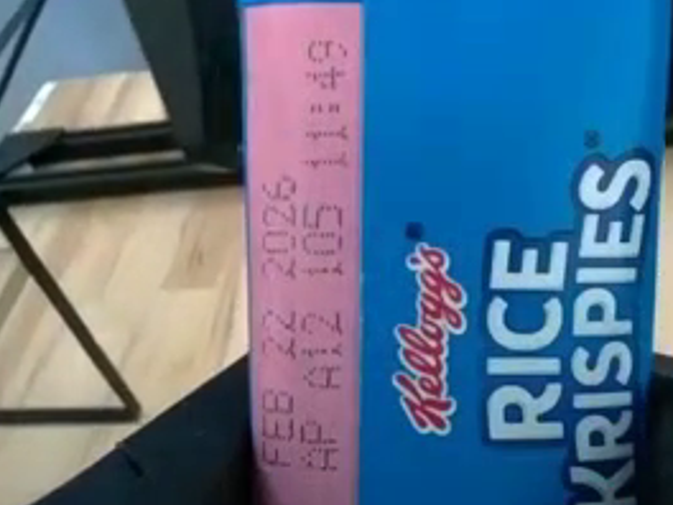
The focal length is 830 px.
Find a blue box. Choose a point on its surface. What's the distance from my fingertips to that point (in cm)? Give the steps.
Where the fingertips would meet: at (422, 383), depth: about 11.0 cm
Blue box: at (506, 65), depth: about 8.0 cm
Forward = object depth - fingertip depth = 8.0 - 11.0 = -3.0 cm
Right of the fingertips: about 0.5 cm
Down from the fingertips: about -3.6 cm
Straight-line distance = sqrt(forward^2 + right^2 + down^2) = sqrt((-3.0)^2 + 0.5^2 + (-3.6)^2) = 4.7 cm
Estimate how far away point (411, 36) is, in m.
0.080
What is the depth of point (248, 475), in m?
0.081
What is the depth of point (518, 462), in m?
0.084
